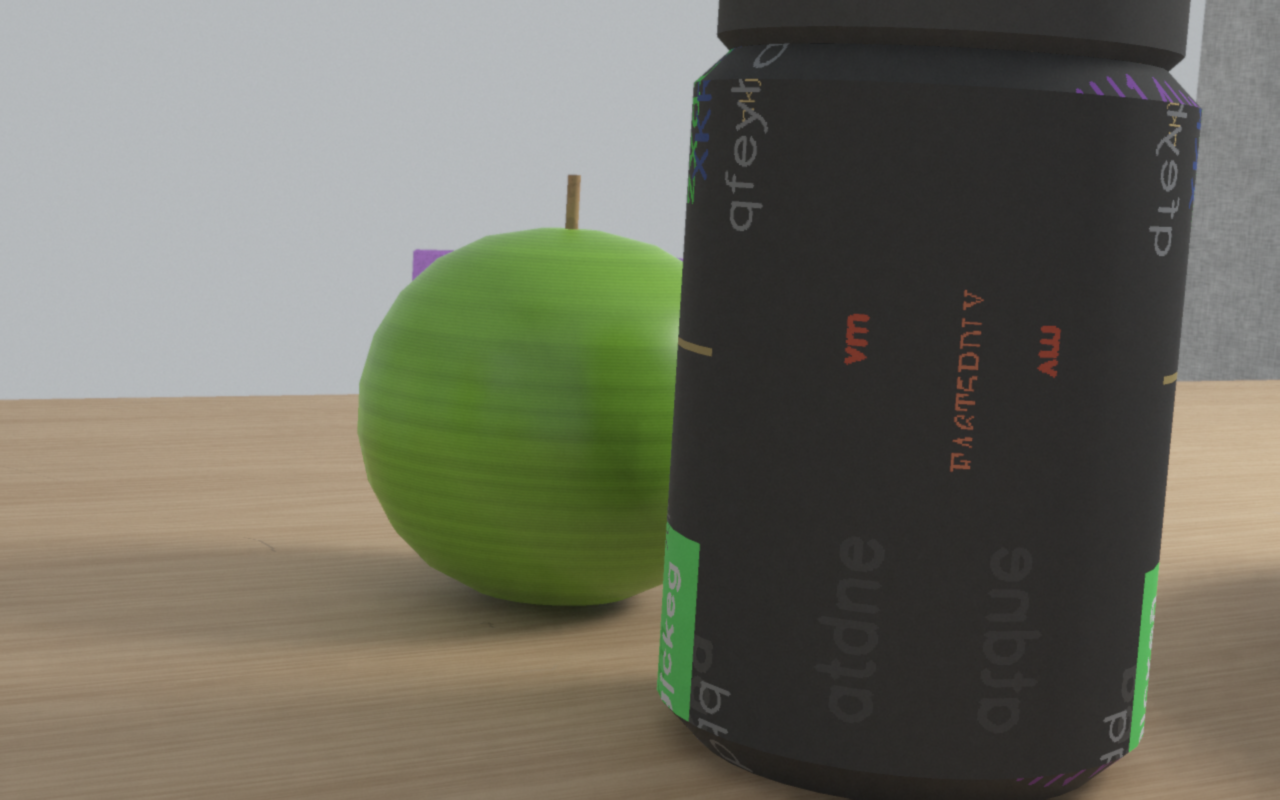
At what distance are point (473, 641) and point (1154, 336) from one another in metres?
0.132

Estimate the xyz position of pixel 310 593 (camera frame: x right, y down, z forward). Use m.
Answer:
(-0.062, 0.036, 0.347)

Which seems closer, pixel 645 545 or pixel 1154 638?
pixel 645 545

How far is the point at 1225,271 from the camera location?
2.157m

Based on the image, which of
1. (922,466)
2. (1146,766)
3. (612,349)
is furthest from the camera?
(612,349)

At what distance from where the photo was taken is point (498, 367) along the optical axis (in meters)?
0.315

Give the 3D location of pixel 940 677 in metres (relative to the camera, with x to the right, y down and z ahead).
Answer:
(0.039, 0.036, 0.239)

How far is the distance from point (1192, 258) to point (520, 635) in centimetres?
200.4

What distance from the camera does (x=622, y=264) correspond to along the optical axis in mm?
329

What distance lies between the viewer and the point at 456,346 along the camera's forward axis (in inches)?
12.56

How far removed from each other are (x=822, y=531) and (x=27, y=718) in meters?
0.117

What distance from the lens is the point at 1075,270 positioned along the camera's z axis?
23.5 cm

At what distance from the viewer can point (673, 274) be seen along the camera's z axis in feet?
1.092

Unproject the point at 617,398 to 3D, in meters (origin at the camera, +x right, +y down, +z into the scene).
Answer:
(-0.004, 0.000, 0.315)

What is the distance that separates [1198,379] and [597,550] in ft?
6.527

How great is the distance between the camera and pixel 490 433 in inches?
12.39

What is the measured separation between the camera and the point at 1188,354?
2207 mm

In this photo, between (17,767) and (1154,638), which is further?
(1154,638)

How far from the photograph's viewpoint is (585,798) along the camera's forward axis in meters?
0.243

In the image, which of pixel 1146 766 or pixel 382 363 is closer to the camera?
pixel 1146 766

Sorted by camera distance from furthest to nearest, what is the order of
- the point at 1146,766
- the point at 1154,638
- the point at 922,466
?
1. the point at 1154,638
2. the point at 1146,766
3. the point at 922,466

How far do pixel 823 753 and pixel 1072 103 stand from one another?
0.090m

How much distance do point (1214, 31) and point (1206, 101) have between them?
0.081 metres
